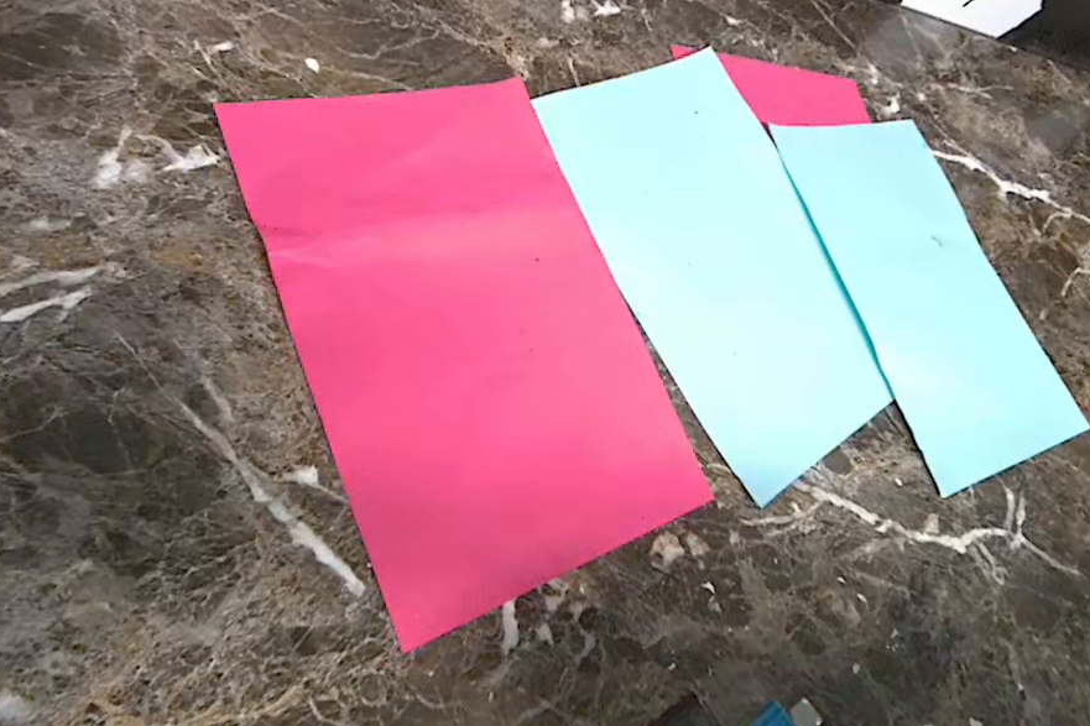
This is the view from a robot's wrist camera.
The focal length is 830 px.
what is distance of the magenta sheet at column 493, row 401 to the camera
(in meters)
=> 0.329 m.
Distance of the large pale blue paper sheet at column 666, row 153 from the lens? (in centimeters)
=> 43.9 cm.
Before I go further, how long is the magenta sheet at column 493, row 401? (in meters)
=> 0.206 m.
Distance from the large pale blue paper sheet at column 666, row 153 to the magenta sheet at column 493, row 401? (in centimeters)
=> 17.7 cm.
